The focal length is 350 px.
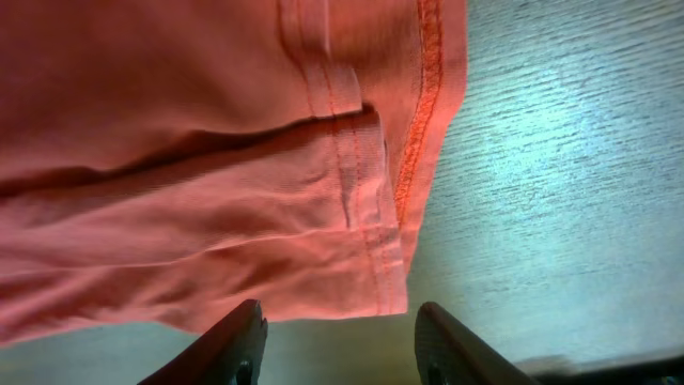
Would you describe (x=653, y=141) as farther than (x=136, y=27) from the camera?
Yes

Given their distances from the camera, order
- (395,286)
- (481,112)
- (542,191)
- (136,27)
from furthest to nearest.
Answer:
(395,286)
(542,191)
(481,112)
(136,27)

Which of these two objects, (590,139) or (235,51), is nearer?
(235,51)

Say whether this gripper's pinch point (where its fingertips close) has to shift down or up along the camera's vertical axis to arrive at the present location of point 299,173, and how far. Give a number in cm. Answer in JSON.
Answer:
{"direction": "up", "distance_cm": 4.1}

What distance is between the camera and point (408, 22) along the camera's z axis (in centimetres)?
10.8

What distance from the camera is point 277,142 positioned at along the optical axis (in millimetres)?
124

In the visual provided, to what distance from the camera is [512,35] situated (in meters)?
0.114

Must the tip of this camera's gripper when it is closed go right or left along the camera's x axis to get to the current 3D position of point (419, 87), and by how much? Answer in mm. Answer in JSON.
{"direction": "right", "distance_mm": 27}

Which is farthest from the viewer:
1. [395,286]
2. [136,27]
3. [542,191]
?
[395,286]

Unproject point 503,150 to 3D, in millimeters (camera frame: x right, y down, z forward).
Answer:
(66, -17, 139)

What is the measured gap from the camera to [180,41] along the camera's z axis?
0.108 m

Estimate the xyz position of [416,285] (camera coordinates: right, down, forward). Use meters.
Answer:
(0.041, 0.050, 0.184)

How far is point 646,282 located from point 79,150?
0.280 metres

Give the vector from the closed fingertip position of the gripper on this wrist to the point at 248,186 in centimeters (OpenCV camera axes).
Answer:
(-3.4, -3.7, 3.8)

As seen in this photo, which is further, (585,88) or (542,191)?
(542,191)

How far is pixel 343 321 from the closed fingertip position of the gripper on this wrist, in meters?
0.112

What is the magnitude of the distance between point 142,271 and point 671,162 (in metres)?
0.240

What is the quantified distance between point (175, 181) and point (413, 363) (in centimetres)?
19.0

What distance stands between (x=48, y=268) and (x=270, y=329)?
112 mm

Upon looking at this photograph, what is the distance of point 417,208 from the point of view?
0.497ft

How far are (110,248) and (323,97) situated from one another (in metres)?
0.110

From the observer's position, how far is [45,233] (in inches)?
5.34

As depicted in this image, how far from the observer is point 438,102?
0.118m

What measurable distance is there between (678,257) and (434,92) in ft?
0.564

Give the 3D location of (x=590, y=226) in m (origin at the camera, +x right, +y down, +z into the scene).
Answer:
(0.120, 0.017, 0.164)

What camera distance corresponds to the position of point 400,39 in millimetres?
109

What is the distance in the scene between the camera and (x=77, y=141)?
121 mm
